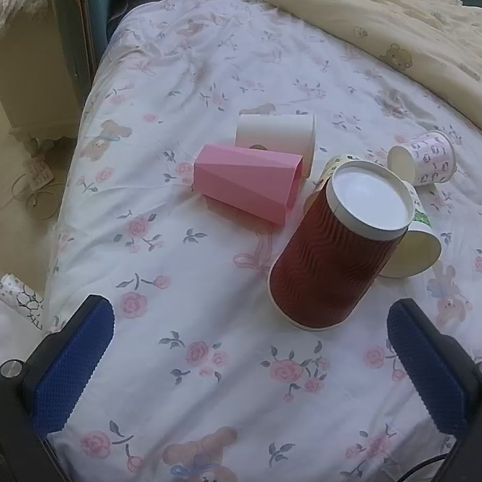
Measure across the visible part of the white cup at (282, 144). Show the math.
True size ~ 8.2 cm
Edge pixels: (235, 143), (315, 146)
Size in the image = sqrt((315 - 235)**2 + (146 - 143)**2) = 80 px
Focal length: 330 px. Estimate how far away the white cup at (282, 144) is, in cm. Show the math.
Depth = focal length * true size / size in the image = 330 * 8.2 / 80 = 33.8 cm
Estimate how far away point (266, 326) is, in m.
0.25
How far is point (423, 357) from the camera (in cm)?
8.0
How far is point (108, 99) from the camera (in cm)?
38.4
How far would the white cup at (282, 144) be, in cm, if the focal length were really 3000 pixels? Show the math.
Depth = focal length * true size / size in the image = 3000 * 8.2 / 80 = 307.5 cm
